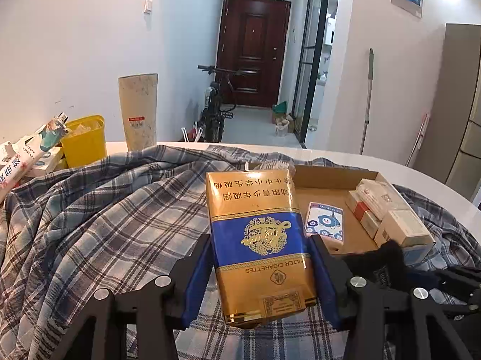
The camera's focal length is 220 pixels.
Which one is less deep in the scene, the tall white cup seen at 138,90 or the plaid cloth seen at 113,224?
the plaid cloth
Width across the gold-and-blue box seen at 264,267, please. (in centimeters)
4.6 cm
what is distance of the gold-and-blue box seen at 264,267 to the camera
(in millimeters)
97 mm
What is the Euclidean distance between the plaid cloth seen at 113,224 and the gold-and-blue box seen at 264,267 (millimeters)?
229 mm
